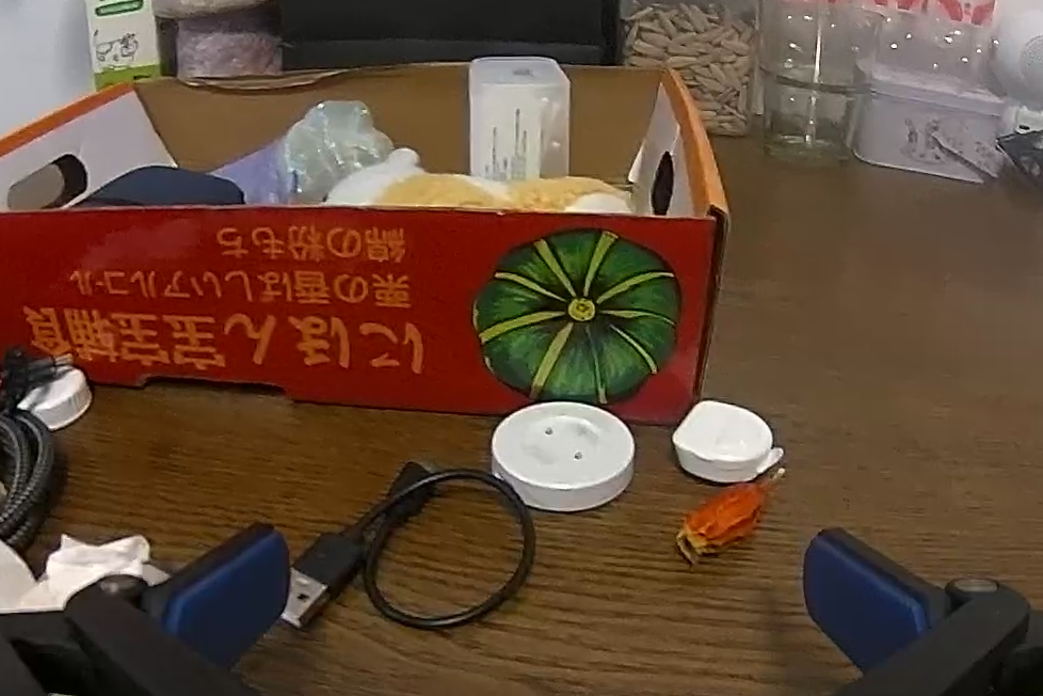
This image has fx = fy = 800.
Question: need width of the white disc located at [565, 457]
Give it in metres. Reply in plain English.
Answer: The white disc located at [565, 457] has a width of 0.040 metres.

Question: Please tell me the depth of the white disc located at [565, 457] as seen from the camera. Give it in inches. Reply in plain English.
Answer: The white disc located at [565, 457] is at a depth of 8.7 inches.

